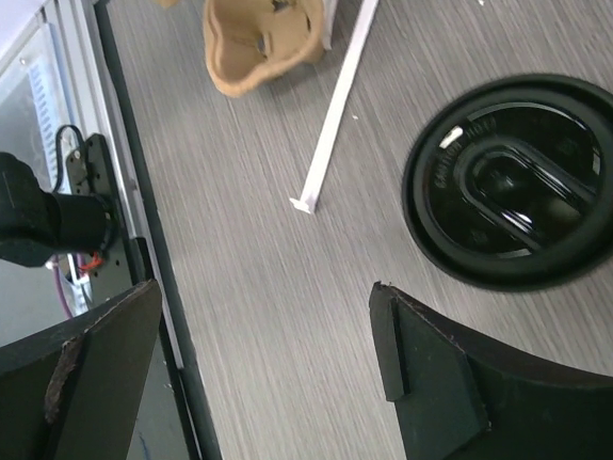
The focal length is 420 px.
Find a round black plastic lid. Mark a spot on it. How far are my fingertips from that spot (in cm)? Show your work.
Where the fingertips would meet: pixel (265, 293), depth ~ 14.9 cm
Round black plastic lid: pixel (507, 187), depth ~ 15.9 cm
Ahead = object depth - fingertip depth = 15.9 - 14.9 = 1.0 cm
Right of the fingertips ~ 9.3 cm
Down from the fingertips ~ -3.9 cm
Distance = sqrt(ahead**2 + right**2 + down**2) = sqrt(1.0**2 + 9.3**2 + (-3.9)**2) = 10.1 cm
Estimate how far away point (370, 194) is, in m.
0.30
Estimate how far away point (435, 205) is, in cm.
17.3
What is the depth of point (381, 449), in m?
0.29
